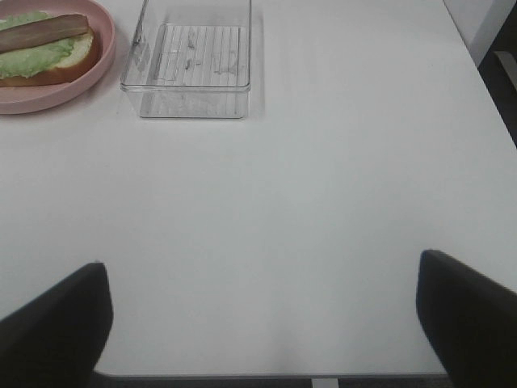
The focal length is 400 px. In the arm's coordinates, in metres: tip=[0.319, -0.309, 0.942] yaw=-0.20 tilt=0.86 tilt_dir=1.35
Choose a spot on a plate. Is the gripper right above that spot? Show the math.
Plate: at (27, 99)
Going straight down, the gripper lands at: (247, 355)
Gap right in the picture ~ -0.229 m
Gap up in the picture ~ 0.247 m
Picture right, in the arm's axes = (cos(yaw), sin(yaw)) = (cos(-0.20), sin(-0.20)) = (0.980, -0.199)
Picture up, in the arm's axes = (-sin(yaw), cos(yaw)) = (0.199, 0.980)
Move = gap right * picture right + gap up * picture up = -0.229 * (0.980, -0.199) + 0.247 * (0.199, 0.980) = (-0.175, 0.288) m
New position = tip + move = (0.319, -0.309) + (-0.175, 0.288) = (0.144, -0.021) m
Distance to move = sqrt((-0.175)**2 + 0.288**2) = 0.337 m
Lined up (within 0.02 m)? 0.337 >= 0.02, so no
